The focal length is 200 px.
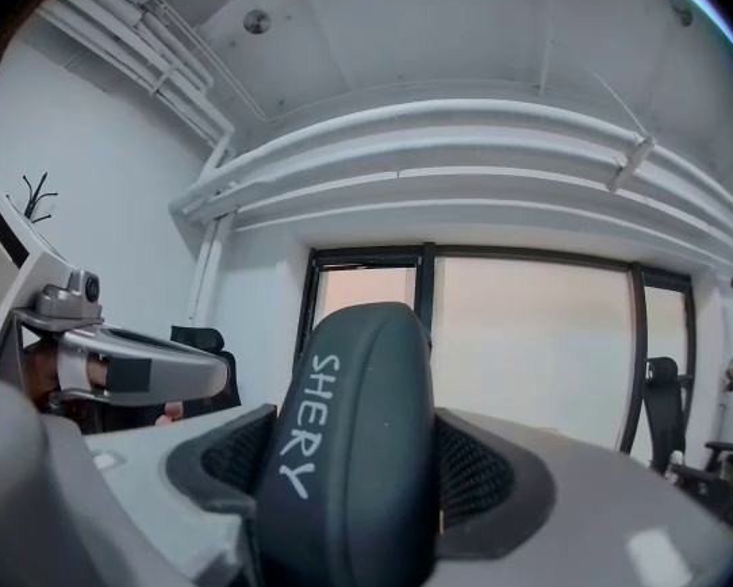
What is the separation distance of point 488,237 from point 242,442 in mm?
1466

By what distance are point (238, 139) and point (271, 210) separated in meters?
1.072

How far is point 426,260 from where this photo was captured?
1360 millimetres

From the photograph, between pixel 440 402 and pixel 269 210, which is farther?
pixel 269 210

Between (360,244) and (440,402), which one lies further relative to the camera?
(360,244)

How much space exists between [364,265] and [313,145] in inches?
34.50

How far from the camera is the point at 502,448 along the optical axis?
47 millimetres

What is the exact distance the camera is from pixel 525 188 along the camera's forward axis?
1.003m

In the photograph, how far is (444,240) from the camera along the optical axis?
1323 millimetres

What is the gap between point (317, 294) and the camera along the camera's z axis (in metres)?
1.623

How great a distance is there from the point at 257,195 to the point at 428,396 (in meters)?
1.596

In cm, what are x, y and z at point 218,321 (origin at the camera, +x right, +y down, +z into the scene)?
(-127.4, 22.6, 150.1)

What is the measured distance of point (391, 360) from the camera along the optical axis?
79 mm

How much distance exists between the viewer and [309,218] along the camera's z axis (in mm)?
1442

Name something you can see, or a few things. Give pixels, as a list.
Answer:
- case (350, 461)

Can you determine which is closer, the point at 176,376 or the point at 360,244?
the point at 176,376

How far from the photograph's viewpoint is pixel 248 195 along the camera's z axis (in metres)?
1.256

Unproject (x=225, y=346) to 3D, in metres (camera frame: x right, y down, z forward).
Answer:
(-1.149, 0.425, 1.413)
